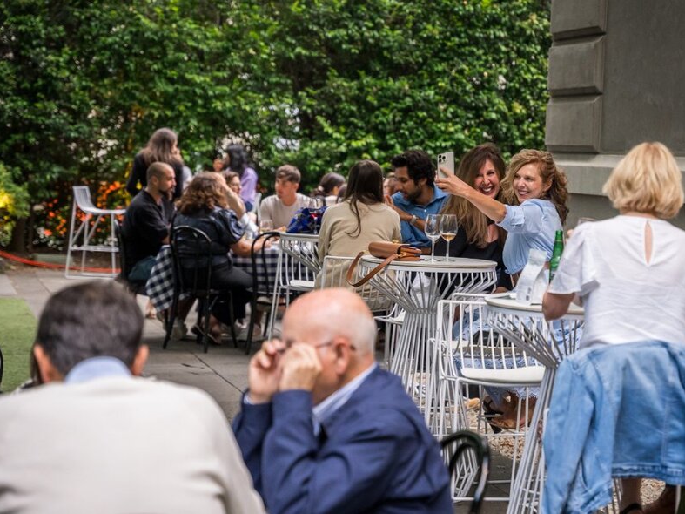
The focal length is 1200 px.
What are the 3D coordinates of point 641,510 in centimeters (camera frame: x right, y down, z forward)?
(115, 98, 462)

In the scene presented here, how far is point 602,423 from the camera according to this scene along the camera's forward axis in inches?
154

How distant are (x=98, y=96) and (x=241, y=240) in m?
9.25

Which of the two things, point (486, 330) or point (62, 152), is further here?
point (62, 152)

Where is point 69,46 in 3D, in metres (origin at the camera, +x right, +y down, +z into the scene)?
(-4.26, -3.28, 18.75)

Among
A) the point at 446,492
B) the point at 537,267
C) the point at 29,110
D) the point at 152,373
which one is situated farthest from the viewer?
the point at 29,110

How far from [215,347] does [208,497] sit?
8456 millimetres

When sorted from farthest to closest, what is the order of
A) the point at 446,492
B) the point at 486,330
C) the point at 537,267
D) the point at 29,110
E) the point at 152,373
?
1. the point at 29,110
2. the point at 152,373
3. the point at 486,330
4. the point at 537,267
5. the point at 446,492

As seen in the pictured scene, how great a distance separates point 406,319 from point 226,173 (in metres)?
7.30

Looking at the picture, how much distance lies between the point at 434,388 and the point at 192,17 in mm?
14491

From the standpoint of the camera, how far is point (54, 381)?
7.30 ft

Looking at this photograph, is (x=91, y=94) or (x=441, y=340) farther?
(x=91, y=94)

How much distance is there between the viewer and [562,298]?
13.7ft

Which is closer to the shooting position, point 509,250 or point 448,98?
point 509,250

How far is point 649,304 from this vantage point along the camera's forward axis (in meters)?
3.97

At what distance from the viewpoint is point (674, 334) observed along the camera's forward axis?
13.1 ft

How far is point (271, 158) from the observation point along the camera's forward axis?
19.1 m

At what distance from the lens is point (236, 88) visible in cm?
1915

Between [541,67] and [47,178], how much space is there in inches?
336

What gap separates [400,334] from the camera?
6.64 metres

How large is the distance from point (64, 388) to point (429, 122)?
18.1m

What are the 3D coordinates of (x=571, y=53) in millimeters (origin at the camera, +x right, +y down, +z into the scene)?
(1706, -1514, 8933)

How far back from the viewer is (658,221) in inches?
159
